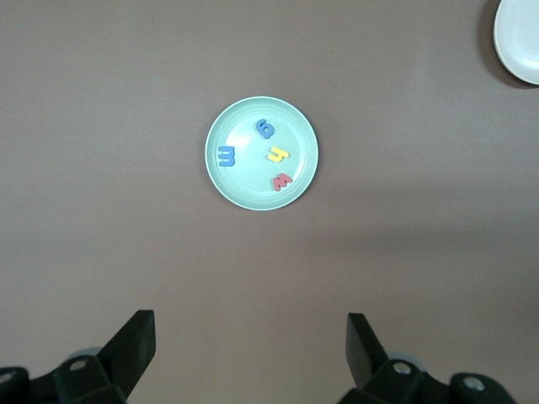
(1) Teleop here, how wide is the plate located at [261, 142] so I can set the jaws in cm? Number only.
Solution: 19.9
